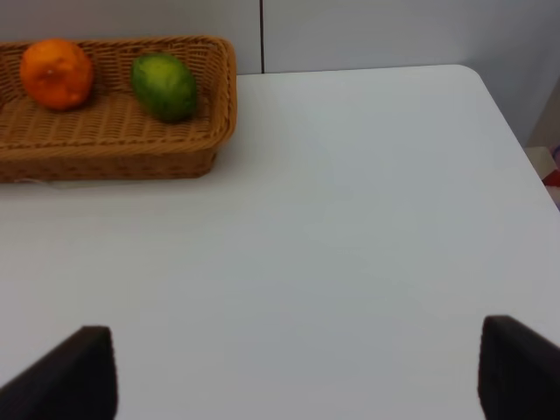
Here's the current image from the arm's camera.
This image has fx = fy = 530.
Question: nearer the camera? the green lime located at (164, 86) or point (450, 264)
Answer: point (450, 264)

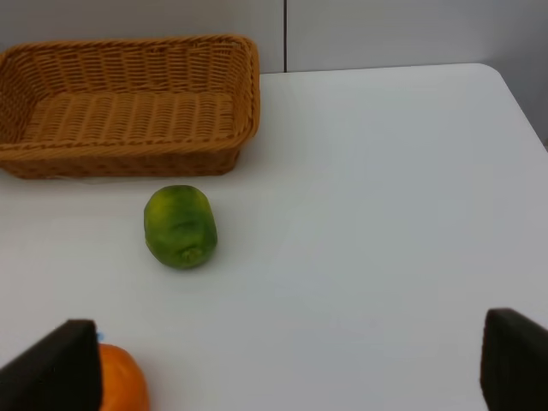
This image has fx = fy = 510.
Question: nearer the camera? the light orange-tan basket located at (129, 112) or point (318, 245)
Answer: point (318, 245)

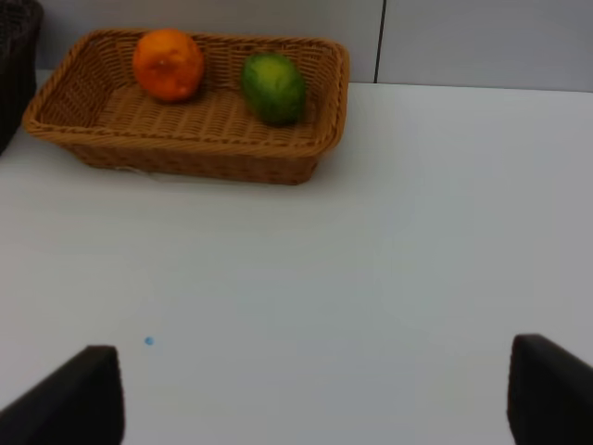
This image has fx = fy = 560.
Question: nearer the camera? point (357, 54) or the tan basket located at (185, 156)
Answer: the tan basket located at (185, 156)

